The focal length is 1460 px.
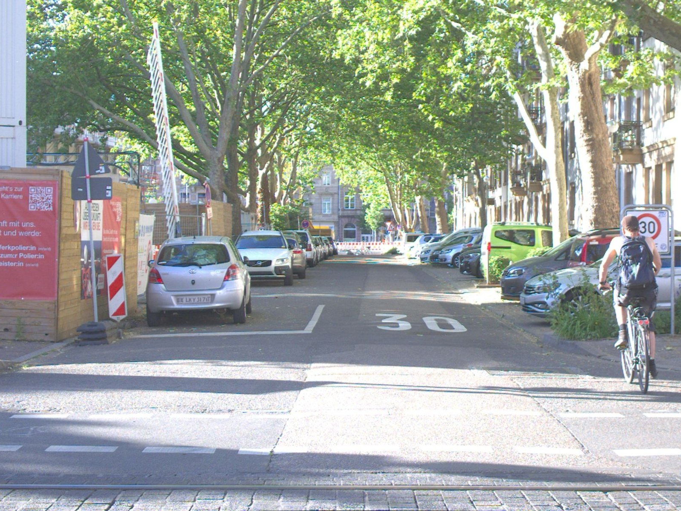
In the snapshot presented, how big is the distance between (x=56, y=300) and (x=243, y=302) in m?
4.14

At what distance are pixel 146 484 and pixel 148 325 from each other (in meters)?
15.6

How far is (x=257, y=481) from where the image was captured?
965 cm

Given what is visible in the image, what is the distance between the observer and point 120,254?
2466 cm

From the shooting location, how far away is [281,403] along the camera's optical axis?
1381 centimetres

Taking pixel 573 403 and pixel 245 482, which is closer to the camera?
pixel 245 482

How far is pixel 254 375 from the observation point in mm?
16493

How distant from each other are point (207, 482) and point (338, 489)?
0.93m

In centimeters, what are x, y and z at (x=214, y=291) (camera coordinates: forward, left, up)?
(2449, 211, -61)

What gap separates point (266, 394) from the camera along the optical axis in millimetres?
14558

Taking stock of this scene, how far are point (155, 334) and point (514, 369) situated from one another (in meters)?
7.52

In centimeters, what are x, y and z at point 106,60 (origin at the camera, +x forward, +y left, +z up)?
(5917, 947, 786)

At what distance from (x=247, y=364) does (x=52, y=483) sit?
8.06 m

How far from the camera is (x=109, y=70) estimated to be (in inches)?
2601

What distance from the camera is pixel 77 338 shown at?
71.8 feet

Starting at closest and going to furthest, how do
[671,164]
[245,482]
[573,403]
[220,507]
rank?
[220,507] < [245,482] < [573,403] < [671,164]

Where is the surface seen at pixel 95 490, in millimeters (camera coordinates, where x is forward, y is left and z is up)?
(9236, 1545, -1473)

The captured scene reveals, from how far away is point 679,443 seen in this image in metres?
11.3

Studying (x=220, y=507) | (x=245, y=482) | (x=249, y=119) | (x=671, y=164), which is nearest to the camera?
(x=220, y=507)

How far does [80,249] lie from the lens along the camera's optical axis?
22.0m

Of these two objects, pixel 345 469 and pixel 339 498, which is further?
pixel 345 469

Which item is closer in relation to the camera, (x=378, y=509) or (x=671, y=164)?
(x=378, y=509)

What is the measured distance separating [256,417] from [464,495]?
12.9 ft
